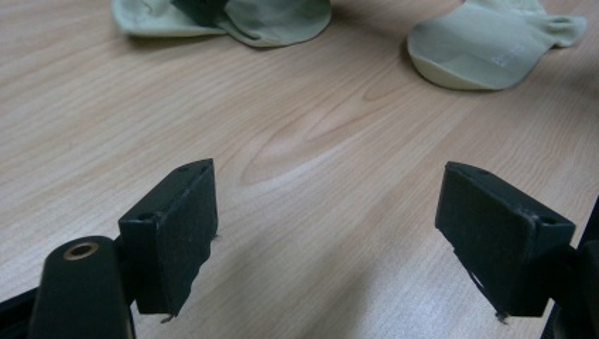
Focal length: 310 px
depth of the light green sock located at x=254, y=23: 19.2 cm
